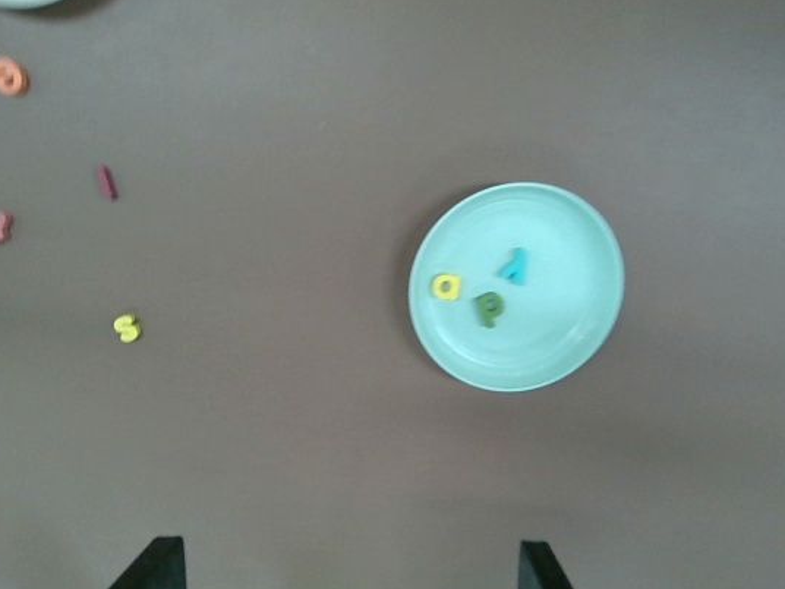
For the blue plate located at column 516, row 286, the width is 20 centimeters.
